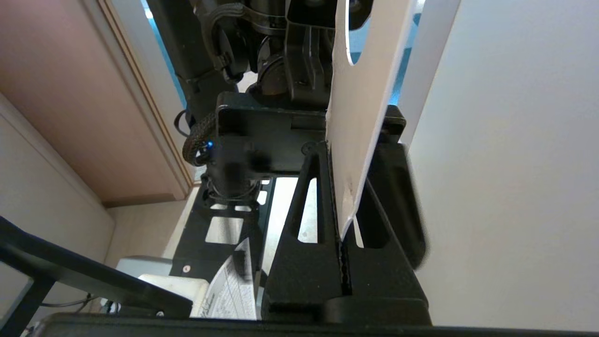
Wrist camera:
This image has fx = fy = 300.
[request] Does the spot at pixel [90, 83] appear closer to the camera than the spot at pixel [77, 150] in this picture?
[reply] yes
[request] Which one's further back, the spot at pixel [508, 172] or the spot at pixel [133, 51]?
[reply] the spot at pixel [133, 51]
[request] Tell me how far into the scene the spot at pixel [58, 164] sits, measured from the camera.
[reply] 96.5 centimetres
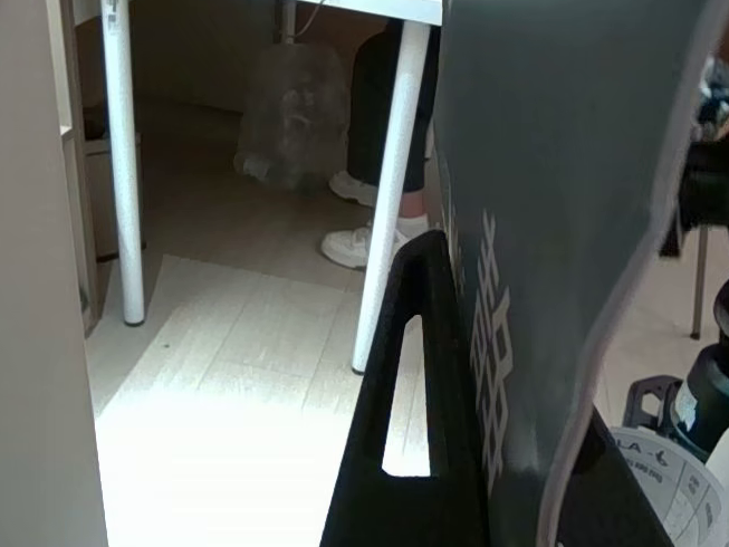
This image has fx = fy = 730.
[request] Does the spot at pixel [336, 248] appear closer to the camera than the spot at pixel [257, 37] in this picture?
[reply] yes
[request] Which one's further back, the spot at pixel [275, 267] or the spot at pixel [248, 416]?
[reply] the spot at pixel [275, 267]
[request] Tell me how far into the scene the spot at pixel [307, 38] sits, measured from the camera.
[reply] 193.2 centimetres
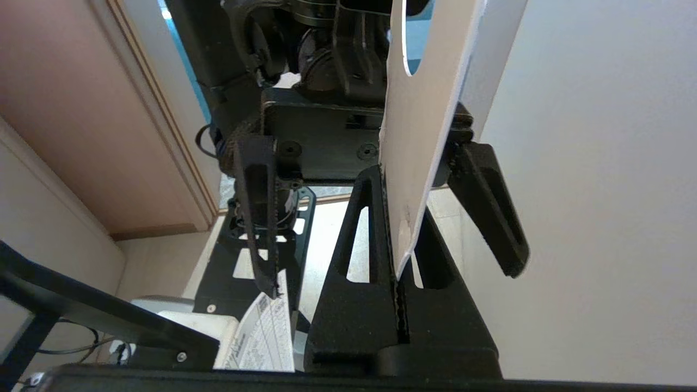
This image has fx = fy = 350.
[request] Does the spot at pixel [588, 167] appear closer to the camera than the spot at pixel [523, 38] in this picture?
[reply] yes
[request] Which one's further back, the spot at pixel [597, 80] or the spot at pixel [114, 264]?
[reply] the spot at pixel [114, 264]
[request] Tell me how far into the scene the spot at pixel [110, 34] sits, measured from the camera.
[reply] 73.8 centimetres
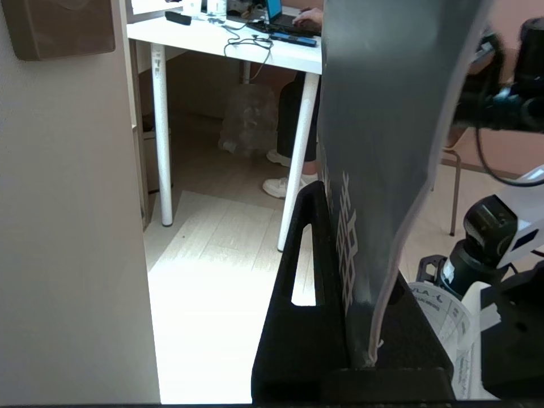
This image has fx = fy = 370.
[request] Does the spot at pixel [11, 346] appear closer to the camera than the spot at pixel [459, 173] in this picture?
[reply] yes
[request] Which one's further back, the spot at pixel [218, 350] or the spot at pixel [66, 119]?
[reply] the spot at pixel [218, 350]
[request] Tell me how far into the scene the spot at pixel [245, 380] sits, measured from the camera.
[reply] 100.9 centimetres
